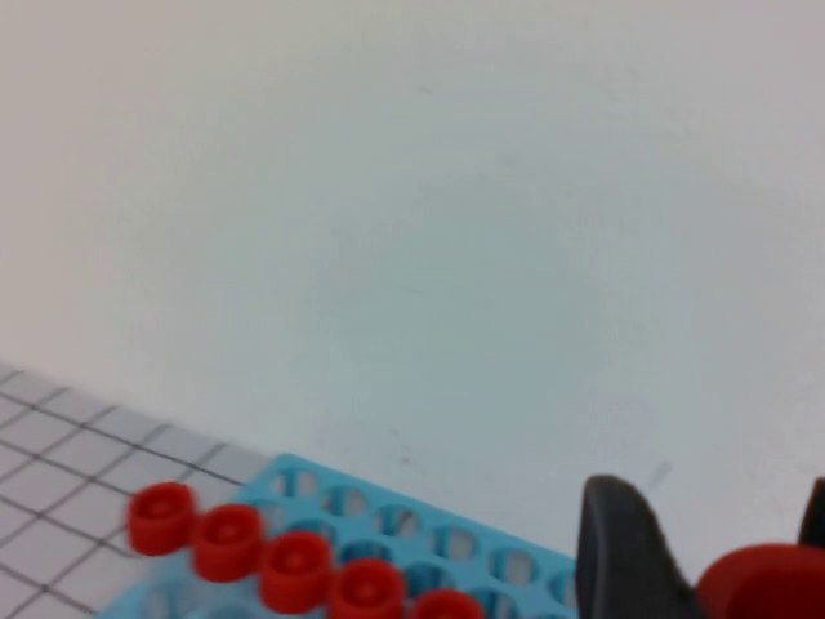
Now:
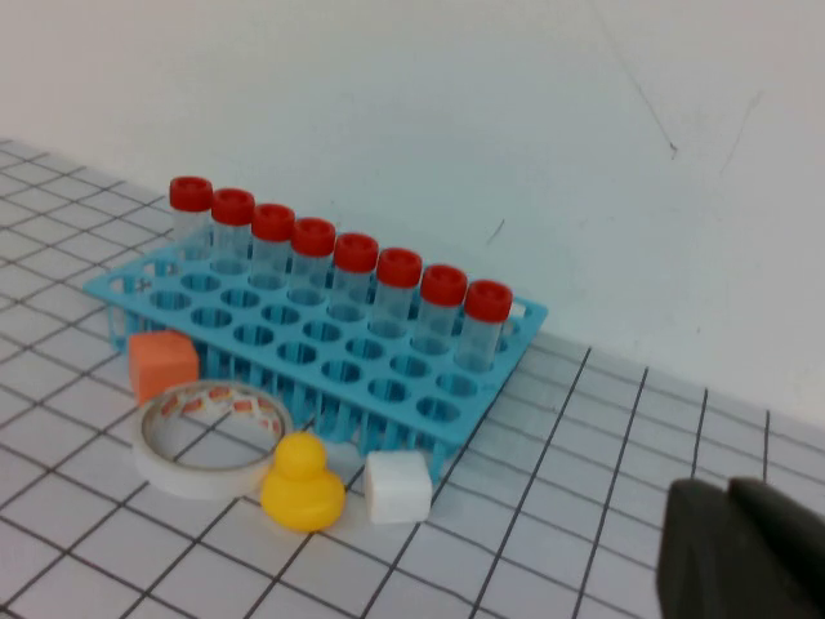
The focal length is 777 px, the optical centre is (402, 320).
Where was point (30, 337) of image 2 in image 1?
out of view
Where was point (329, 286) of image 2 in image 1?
out of view
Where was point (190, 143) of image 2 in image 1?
[196, 355]
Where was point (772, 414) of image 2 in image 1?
out of view
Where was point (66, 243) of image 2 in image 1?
[10, 547]
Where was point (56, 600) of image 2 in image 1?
out of view
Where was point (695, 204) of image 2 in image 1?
out of view
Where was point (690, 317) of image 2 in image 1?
out of view
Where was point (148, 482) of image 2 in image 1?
out of view
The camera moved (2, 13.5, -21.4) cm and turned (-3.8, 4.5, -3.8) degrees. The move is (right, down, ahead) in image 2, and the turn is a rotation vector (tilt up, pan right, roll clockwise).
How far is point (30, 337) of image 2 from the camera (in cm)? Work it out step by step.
In image 1: out of view, so can't triangulate
Estimated depth: about 49.8 cm
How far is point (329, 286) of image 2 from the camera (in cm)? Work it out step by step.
In image 1: out of view, so can't triangulate
Estimated depth: about 51.3 cm
